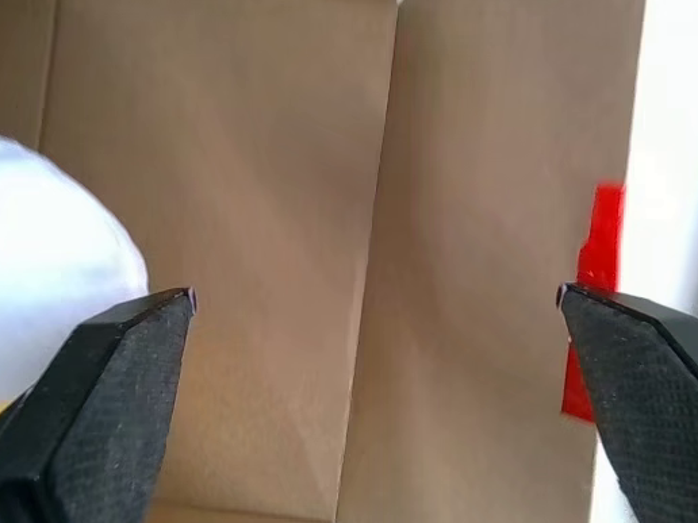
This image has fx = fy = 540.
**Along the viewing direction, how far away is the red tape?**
12.1 centimeters.

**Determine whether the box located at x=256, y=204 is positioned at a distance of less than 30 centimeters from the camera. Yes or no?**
Yes.

